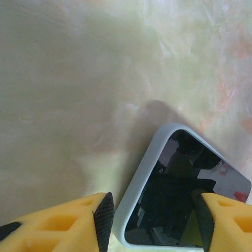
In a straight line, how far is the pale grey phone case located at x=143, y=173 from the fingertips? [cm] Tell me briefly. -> It's 1.9 centimeters.
